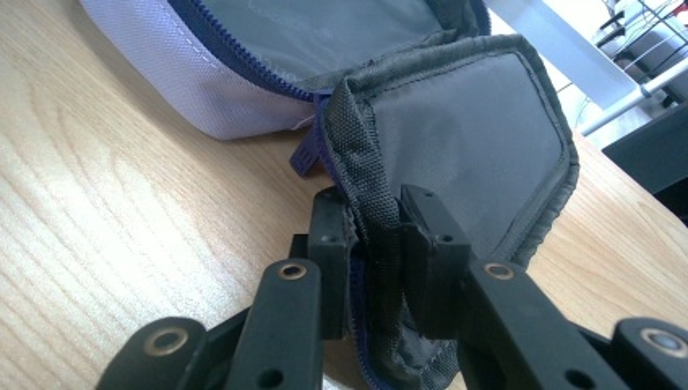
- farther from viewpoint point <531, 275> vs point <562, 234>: point <562, 234>
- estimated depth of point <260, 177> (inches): 5.2
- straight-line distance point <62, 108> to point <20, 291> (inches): 2.3
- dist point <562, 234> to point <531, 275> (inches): 1.9
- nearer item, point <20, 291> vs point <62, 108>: point <20, 291>
